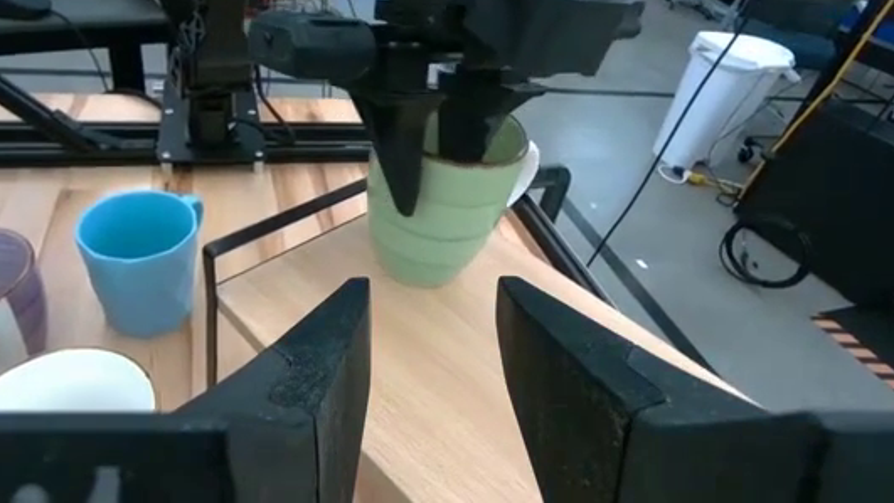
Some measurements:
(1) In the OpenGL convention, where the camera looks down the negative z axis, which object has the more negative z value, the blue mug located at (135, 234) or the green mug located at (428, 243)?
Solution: the blue mug
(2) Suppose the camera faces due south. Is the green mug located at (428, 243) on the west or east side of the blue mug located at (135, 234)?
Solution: west
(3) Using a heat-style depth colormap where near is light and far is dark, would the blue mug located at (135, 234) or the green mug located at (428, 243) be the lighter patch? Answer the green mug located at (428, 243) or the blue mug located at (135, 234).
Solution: the green mug
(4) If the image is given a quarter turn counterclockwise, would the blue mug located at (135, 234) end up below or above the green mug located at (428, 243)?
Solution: below
